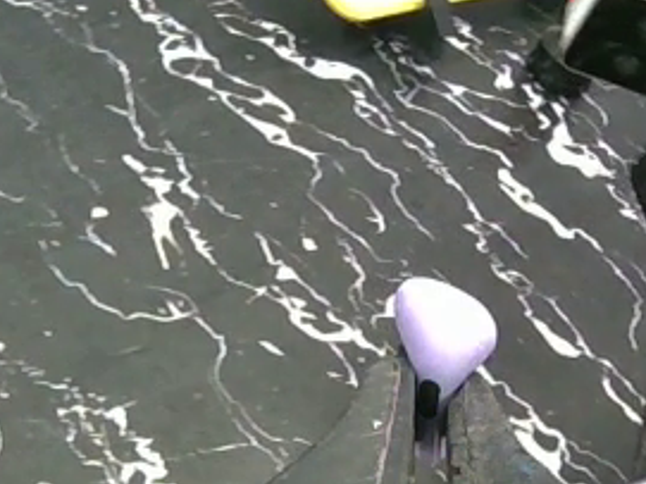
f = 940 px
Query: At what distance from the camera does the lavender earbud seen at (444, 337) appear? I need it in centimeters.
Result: Around 13 centimetres.
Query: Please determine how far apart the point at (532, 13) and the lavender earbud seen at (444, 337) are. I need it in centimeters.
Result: Around 50 centimetres.
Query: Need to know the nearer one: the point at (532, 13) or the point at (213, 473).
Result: The point at (213, 473).
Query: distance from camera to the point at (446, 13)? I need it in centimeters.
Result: Around 51 centimetres.
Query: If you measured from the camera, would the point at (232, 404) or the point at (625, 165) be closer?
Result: The point at (232, 404).
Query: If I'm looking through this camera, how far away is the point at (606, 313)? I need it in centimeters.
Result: Around 44 centimetres.
